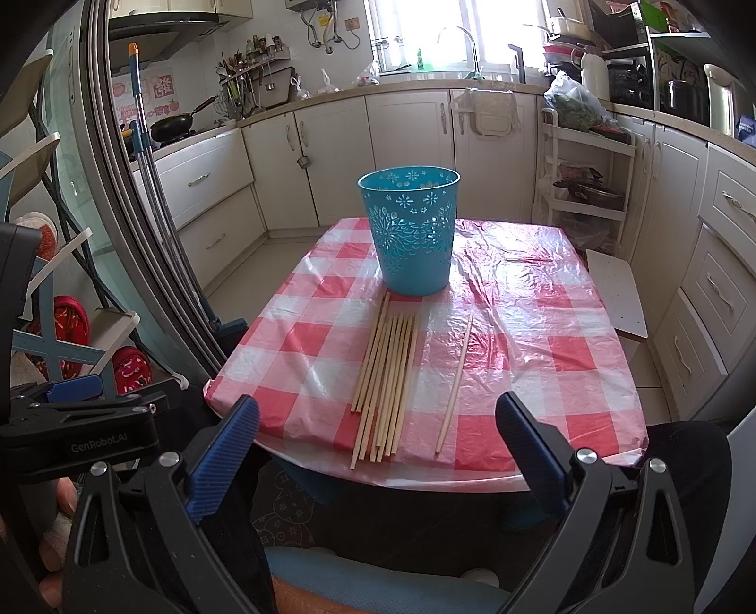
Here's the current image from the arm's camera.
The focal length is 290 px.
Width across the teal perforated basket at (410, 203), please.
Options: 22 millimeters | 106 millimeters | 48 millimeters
106 millimeters
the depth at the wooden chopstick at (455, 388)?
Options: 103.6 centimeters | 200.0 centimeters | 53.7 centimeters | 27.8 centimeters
27.8 centimeters
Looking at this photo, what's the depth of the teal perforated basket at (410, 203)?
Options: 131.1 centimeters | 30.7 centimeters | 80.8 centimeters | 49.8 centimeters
30.7 centimeters
